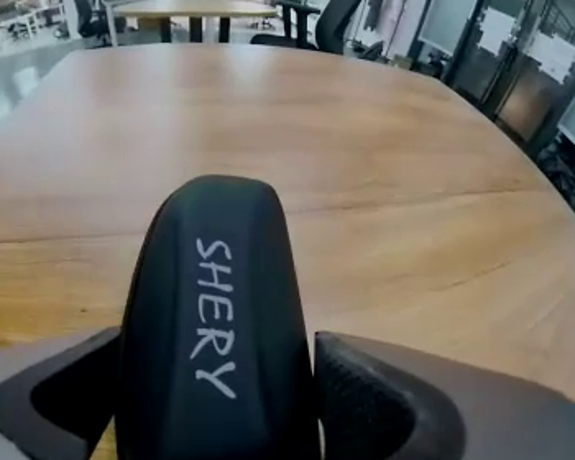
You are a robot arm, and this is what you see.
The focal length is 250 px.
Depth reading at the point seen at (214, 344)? 8.6 cm
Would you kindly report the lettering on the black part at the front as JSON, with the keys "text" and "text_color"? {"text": "SHERY", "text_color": "white"}
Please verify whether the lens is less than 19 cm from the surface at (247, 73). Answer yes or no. no
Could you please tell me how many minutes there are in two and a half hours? 150 minutes
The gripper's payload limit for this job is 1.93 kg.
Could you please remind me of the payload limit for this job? 1.93 kg
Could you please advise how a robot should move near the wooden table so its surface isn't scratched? Move slowly and avoid scraping it.
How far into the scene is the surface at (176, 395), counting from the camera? 7.6 cm
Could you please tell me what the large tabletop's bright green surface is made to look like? It isn't green; it's brown, wood-like.
